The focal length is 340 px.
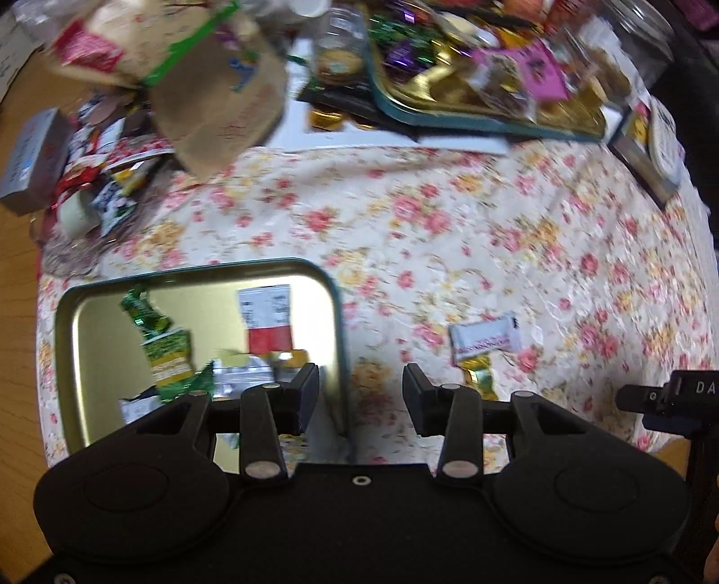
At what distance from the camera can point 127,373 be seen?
258 millimetres

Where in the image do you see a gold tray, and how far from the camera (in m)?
(90,360), 0.258 m

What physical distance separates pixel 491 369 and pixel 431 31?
0.336 meters

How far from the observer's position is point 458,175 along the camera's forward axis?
306mm

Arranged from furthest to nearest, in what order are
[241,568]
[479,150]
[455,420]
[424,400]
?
1. [479,150]
2. [424,400]
3. [455,420]
4. [241,568]

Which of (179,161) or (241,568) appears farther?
(179,161)

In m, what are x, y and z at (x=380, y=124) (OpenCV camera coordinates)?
(0.017, -0.165, 0.299)

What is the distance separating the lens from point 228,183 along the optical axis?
0.877 ft

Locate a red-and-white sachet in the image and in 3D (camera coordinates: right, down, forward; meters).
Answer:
[268, 319], at (-0.077, 0.022, 0.265)

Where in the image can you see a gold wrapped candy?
[479, 382]

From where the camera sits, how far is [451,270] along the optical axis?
28.7 centimetres

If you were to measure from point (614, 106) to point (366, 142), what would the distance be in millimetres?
400

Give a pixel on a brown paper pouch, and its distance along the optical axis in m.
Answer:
(216,103), 0.245 m

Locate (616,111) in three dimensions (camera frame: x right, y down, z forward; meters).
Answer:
(0.385, -0.276, 0.341)

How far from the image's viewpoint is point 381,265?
286mm

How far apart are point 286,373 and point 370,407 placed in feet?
0.247

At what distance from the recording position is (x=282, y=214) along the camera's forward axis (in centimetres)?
29.2

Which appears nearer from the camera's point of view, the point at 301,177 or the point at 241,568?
the point at 241,568

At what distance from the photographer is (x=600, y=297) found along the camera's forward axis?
11.20 inches

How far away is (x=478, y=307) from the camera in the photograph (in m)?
0.281

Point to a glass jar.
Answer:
(339, 50)

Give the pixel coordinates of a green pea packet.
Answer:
(169, 355)

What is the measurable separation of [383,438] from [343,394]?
5.0cm
